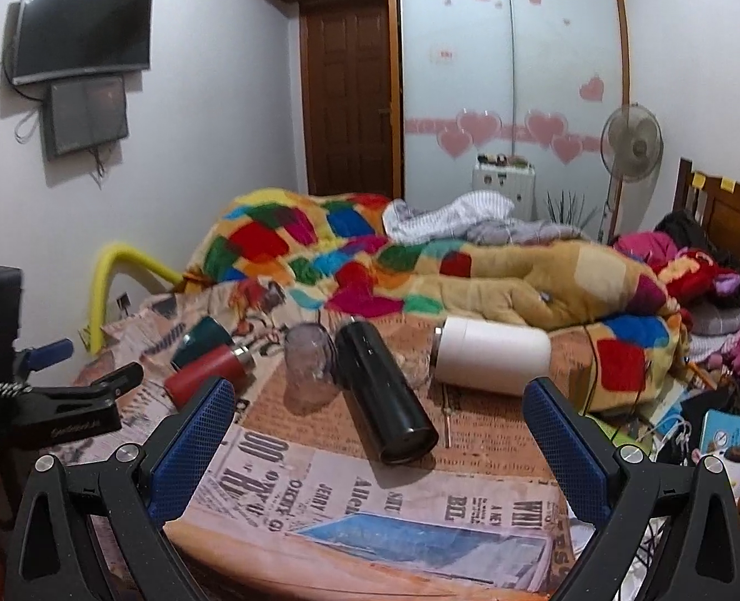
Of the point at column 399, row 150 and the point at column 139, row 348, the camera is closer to the point at column 139, row 348.
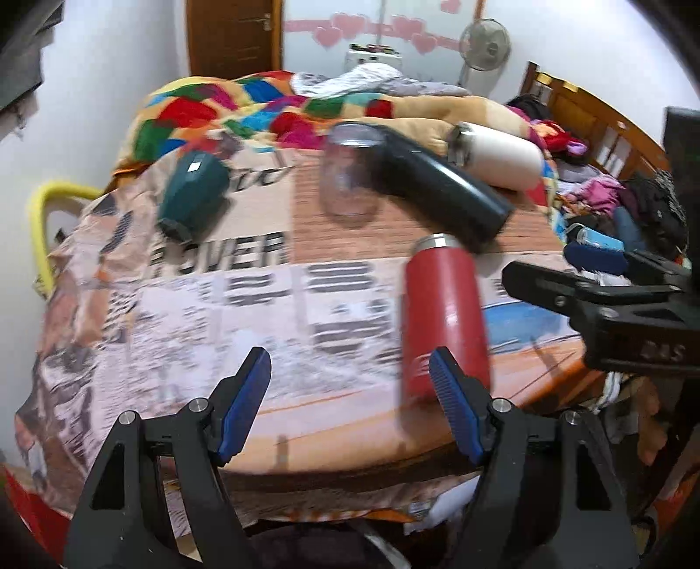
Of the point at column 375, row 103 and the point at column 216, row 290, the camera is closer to the point at column 216, row 290.
